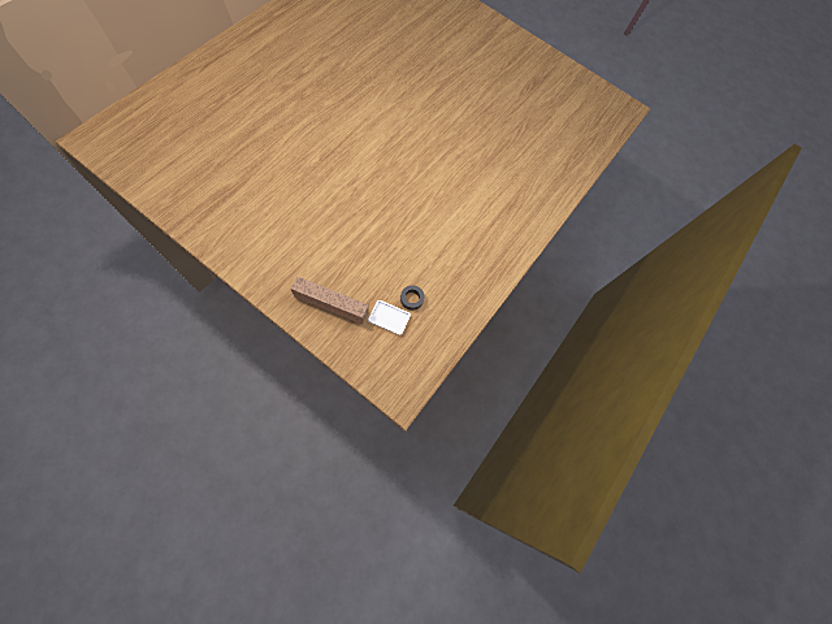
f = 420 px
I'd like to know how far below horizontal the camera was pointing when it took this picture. 69°
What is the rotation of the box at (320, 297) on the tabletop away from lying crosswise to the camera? 21°
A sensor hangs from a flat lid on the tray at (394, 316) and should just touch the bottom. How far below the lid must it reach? 8 millimeters
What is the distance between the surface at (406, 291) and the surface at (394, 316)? 60 millimeters
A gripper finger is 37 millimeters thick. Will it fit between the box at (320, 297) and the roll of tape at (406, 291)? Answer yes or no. yes
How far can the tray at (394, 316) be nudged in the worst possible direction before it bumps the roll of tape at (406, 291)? 10 millimeters
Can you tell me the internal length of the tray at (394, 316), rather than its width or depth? 72 millimeters
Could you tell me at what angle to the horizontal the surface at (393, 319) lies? 0°
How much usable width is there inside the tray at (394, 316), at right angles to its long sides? 48 millimeters
